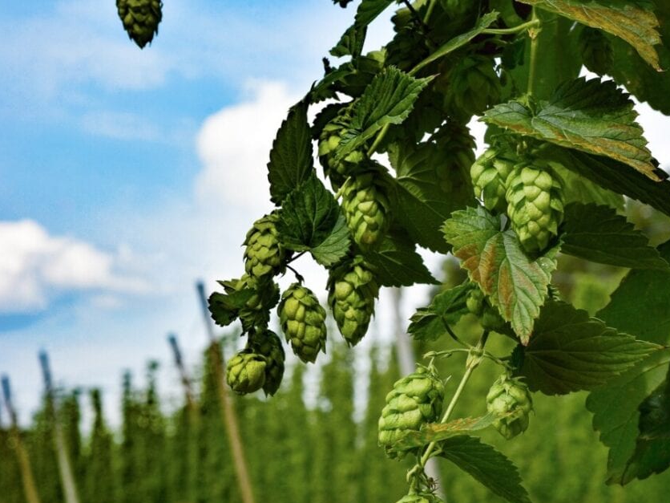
For my lab report, what is the width of the hop cone located at (x=534, y=204) in cm?

2.4 cm

What size is the hop cone located at (x=534, y=204) along its longest edge in cm?

3.8 cm

Length of the straight line joining the green leaf located at (x=583, y=122) and the hop cone located at (x=534, y=204) in cm?

4.5 cm

